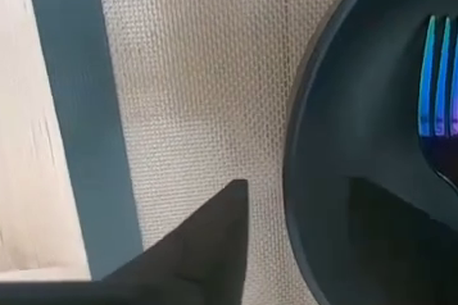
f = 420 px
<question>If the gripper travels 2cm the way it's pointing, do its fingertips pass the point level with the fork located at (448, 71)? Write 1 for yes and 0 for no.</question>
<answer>0</answer>
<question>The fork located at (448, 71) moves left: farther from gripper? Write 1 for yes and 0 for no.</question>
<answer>0</answer>
